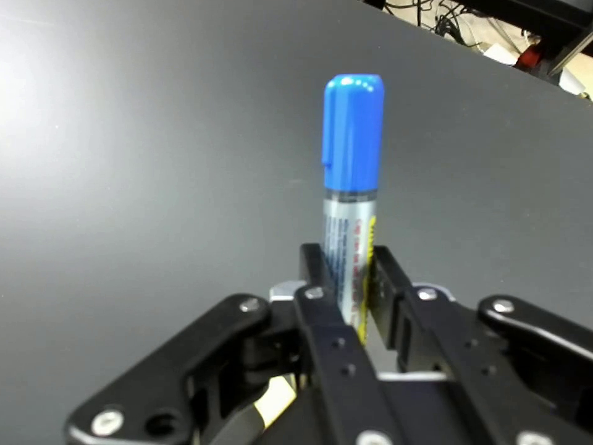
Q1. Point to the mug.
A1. The camera can't see the mug from here.

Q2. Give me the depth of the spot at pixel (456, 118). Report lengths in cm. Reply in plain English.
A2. Close to 36.8cm.

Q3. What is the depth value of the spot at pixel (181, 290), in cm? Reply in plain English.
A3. It's 29.0cm away.

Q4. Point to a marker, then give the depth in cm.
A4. (351, 199), 14.9cm

